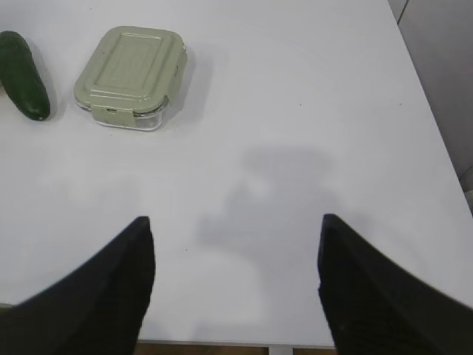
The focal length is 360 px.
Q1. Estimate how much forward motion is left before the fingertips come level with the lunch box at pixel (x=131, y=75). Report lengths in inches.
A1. roughly 12.4 inches

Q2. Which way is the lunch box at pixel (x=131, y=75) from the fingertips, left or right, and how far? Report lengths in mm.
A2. 109 millimetres to the left

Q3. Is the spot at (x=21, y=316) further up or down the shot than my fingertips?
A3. down

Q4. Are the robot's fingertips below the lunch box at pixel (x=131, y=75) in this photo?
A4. yes

